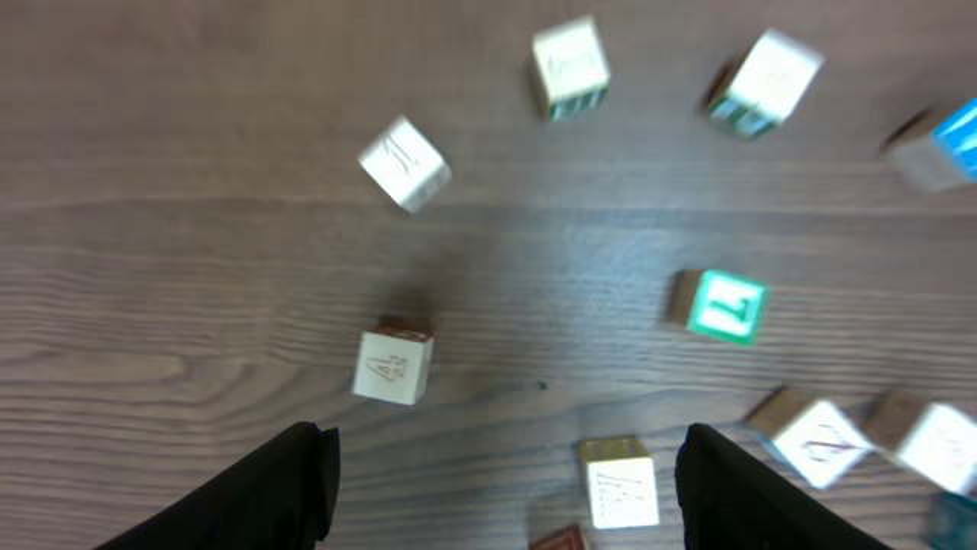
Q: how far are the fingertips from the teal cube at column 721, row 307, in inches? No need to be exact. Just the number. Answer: 7
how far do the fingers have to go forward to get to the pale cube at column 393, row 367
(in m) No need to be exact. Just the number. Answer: 0.12
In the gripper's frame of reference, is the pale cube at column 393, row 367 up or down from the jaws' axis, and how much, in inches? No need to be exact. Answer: 3 down
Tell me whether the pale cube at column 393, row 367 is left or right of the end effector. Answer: left
